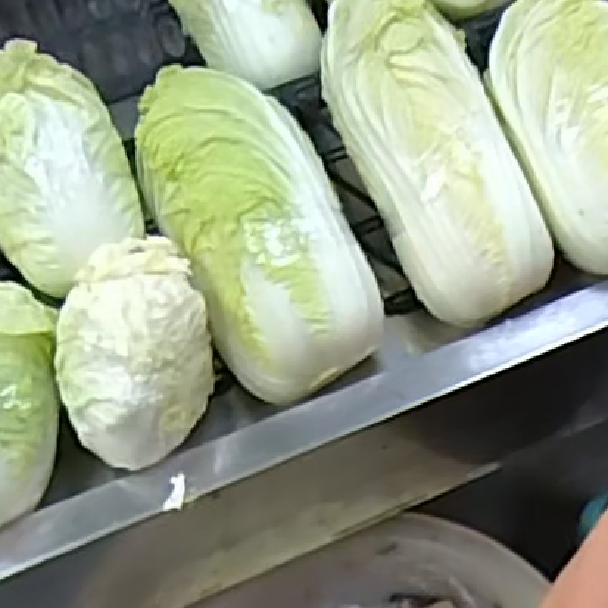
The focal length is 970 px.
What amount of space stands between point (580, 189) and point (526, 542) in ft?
2.76

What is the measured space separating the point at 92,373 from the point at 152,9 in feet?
1.45

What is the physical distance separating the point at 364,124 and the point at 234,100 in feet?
0.28

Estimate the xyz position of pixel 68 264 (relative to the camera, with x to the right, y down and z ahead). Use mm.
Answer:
(-146, -26, 631)

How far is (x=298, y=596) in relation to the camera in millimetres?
1065

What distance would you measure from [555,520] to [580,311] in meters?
0.78

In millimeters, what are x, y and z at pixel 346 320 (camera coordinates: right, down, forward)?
(28, 10, 629)

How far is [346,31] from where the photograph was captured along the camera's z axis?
64.6 cm

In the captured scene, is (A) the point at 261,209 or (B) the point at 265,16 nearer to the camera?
(A) the point at 261,209

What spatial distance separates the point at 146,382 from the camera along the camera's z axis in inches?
23.13

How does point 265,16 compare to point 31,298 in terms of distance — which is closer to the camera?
point 31,298

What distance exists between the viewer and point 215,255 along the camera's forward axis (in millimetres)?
632

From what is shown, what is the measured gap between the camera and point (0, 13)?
0.94m

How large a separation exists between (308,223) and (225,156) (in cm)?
6.7

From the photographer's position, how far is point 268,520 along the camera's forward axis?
94.4 cm

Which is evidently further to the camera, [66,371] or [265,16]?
[265,16]

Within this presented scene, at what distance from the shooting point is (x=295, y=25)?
2.554 feet

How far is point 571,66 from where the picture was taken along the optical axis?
62.6 cm

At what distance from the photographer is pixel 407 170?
0.63 metres

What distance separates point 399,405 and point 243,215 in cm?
15.8

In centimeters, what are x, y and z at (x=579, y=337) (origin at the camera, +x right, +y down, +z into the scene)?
(18.3, 2.3, 63.1)
